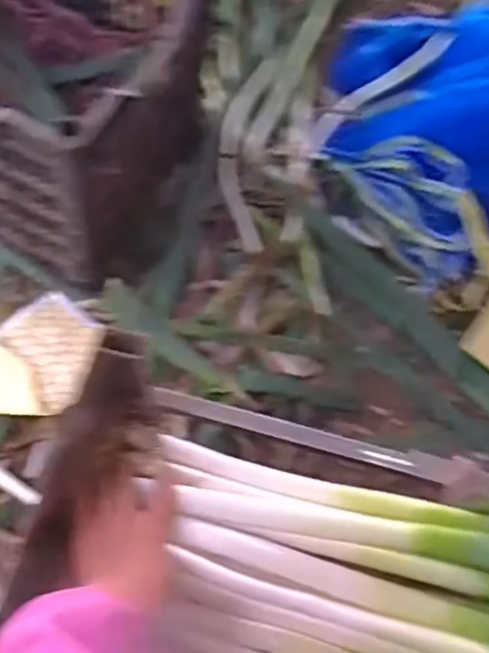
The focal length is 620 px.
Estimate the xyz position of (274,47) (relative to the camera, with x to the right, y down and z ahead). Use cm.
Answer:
(3.4, -41.0, 110.0)

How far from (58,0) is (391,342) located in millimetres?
650

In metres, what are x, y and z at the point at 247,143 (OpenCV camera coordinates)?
(-0.004, -0.253, 1.003)

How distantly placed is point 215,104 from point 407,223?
351mm

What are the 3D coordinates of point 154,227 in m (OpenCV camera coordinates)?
(-0.132, -0.130, 0.917)

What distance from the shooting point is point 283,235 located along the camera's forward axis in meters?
0.911

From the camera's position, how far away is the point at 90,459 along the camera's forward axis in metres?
0.514

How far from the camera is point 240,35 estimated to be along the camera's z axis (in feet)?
3.597

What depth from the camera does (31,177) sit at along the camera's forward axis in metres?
0.725

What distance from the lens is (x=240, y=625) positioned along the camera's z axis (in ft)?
1.731

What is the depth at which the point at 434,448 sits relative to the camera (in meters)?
0.845

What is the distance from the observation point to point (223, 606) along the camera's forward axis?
1.736 ft

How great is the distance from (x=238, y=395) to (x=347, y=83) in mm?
586

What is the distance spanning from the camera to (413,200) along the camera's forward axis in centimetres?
93.3

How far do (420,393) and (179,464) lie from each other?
0.404 meters

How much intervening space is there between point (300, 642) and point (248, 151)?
27.94 inches

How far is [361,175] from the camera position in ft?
3.142

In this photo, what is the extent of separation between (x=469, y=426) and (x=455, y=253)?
233 mm
